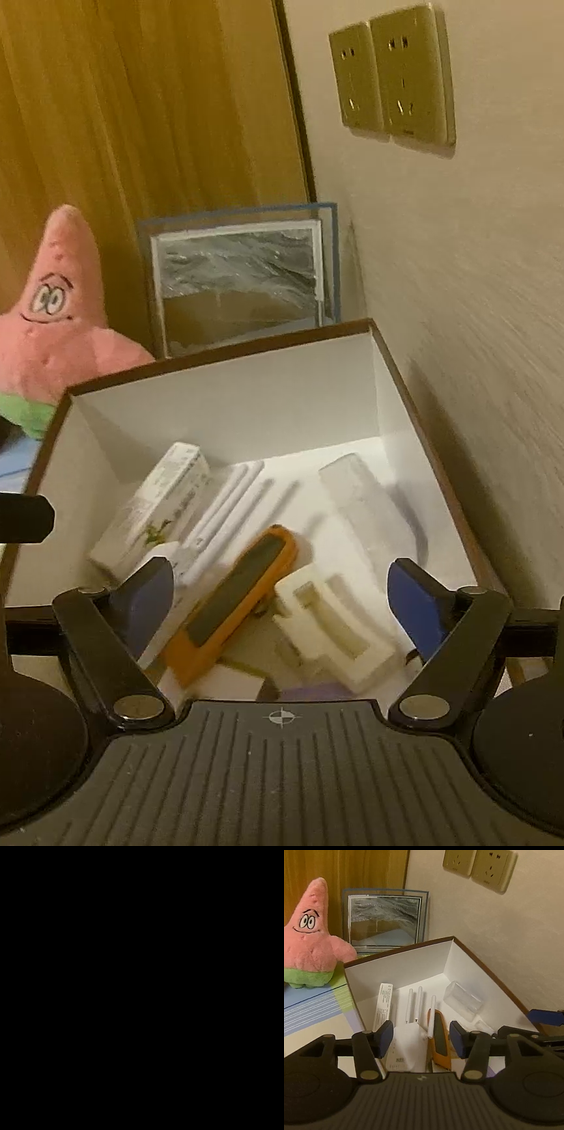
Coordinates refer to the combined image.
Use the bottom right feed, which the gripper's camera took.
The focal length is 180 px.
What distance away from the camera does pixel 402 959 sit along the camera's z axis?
34.7cm

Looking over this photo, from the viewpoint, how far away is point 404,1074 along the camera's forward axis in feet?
0.207

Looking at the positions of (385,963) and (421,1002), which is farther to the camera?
(421,1002)

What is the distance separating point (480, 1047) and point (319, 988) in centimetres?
40.6

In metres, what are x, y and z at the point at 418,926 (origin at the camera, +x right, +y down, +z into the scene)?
(-0.014, -0.167, 0.447)

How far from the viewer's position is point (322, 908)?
1.012ft

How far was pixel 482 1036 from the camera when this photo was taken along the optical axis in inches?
3.86

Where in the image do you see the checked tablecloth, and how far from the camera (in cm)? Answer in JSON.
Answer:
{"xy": [296, 1015], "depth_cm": 31.7}

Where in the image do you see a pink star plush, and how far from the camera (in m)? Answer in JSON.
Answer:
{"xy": [305, 942], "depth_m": 0.287}

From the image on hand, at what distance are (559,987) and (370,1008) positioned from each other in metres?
0.384

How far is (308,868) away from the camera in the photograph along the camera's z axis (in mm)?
261

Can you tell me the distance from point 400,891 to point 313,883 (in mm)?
217

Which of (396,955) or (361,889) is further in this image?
(361,889)

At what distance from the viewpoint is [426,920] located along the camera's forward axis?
0.482m

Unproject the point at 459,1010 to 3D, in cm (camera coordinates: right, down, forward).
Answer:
(8.2, 4.8, 39.8)

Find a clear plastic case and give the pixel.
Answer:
(462, 1000)

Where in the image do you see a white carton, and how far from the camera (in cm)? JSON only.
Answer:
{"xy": [382, 1005], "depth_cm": 33.1}

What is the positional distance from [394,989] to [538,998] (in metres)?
0.318

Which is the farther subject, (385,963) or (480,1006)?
(480,1006)

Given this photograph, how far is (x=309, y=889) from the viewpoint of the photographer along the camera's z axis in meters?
0.271

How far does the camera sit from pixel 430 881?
40.0cm
